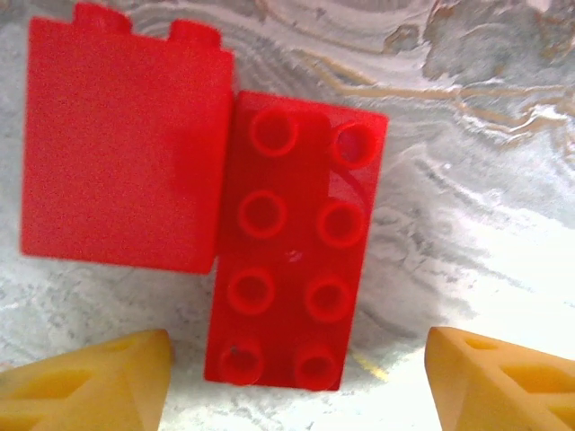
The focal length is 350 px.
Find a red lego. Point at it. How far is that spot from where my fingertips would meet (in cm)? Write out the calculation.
Where the fingertips would meet: at (296, 348), depth: about 9.3 cm
Red lego: at (302, 168), depth: about 7.2 cm
Forward = object depth - fingertip depth = 7.2 - 9.3 = -2.1 cm
Right of the fingertips: about 0.1 cm
Down from the fingertips: about -4.5 cm
Distance = sqrt(forward^2 + right^2 + down^2) = sqrt((-2.1)^2 + 0.1^2 + (-4.5)^2) = 5.0 cm
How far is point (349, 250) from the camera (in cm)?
7.5
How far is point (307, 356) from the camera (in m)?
0.077
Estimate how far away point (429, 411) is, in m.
0.106
